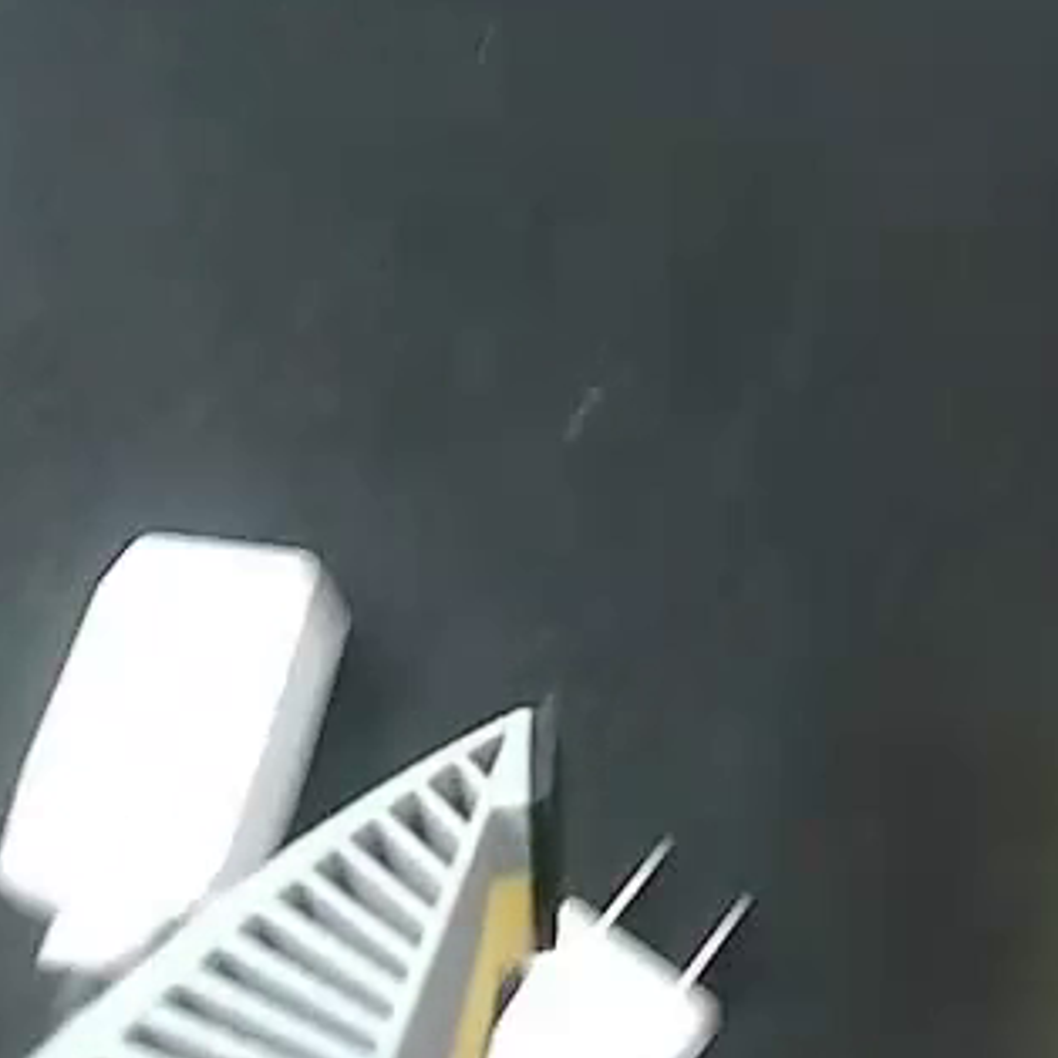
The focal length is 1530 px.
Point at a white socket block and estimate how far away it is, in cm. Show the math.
Position in the image: (176, 716)
Endpoints: (95, 974), (240, 540)
Size in the image = √((240 − 95)² + (974 − 540)²) = 458 px
Actual size ≈ 6.0 cm
Depth = focal length × actual size / size in the image = 1530 × 6.0 / 458 = 20.0 cm
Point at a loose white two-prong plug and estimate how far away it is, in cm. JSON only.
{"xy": [591, 1012], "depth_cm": 19.6}
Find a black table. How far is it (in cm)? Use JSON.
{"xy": [699, 193], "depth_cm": 27.1}
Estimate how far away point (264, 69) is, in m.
0.295
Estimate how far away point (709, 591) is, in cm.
23.0
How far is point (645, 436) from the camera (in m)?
0.245
